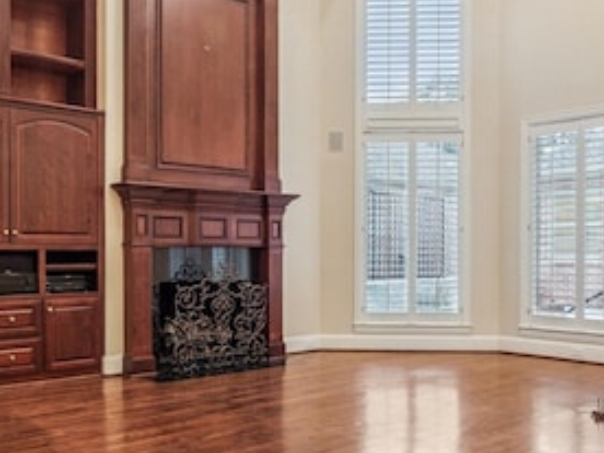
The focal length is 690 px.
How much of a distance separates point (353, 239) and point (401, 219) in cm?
54

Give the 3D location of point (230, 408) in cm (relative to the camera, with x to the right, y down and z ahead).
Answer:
(-47, 119, 445)

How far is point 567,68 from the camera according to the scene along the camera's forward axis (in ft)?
22.6

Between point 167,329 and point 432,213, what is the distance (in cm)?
312

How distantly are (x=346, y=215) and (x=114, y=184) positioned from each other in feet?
8.64

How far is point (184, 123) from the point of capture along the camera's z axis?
616 cm

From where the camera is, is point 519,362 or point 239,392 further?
point 519,362

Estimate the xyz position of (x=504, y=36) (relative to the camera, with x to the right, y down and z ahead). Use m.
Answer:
(2.07, -1.94, 7.39)

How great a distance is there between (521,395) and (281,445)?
2.18m

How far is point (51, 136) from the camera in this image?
5382 mm

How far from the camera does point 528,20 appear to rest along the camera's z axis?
284 inches

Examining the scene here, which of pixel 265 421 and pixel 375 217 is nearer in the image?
pixel 265 421

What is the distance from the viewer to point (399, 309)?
7.23 metres

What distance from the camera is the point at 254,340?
6.20 metres

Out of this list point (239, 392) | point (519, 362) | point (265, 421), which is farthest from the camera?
point (519, 362)

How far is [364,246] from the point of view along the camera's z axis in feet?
24.0

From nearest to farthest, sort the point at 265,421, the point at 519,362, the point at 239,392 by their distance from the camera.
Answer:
the point at 265,421 < the point at 239,392 < the point at 519,362

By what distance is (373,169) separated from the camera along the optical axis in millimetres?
7371

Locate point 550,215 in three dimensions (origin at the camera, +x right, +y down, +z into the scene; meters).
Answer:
(2.43, -0.09, 6.95)

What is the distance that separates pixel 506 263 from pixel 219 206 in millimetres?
3071

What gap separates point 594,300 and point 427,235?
1702 mm

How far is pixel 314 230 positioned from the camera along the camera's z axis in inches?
288
